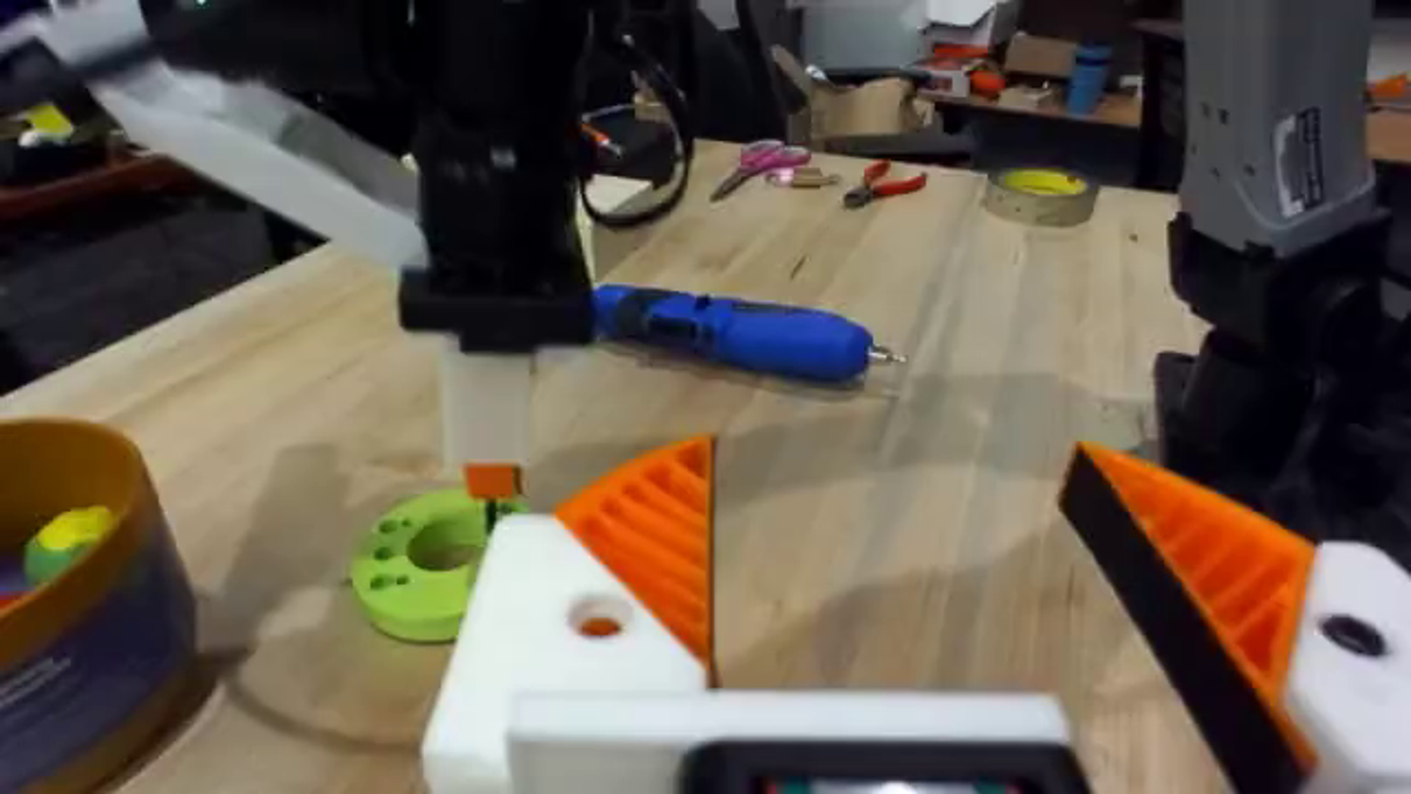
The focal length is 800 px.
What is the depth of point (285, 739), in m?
0.318
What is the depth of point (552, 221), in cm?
27.7
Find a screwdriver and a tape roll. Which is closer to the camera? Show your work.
Screwdriver: at (766, 338), depth ≈ 52.1 cm
Tape roll: at (1041, 197), depth ≈ 75.7 cm
Compare the depths: 52.1 < 75.7
Closer to the camera: screwdriver
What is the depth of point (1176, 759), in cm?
31.0
